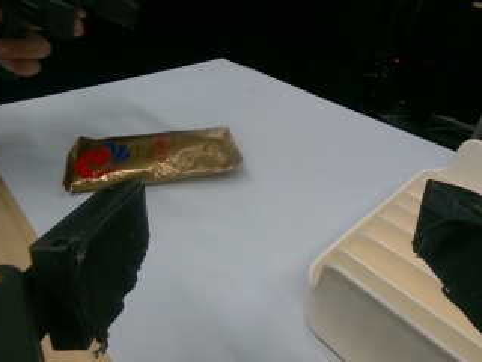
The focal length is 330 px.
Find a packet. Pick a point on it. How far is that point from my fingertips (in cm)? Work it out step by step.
Where the fingertips would meet: at (273, 199), depth ≈ 11.2 cm
Packet: at (167, 156), depth ≈ 37.6 cm
Forward = object depth - fingertip depth = 37.6 - 11.2 = 26.4 cm
Right of the fingertips ≈ -10.1 cm
Down from the fingertips ≈ -3.5 cm
Straight-line distance = √(forward² + right² + down²) = √(26.4² + (-10.1)² + (-3.5)²) = 28.5 cm
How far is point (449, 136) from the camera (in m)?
1.874
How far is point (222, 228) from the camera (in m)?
0.325
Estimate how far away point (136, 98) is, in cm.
56.0
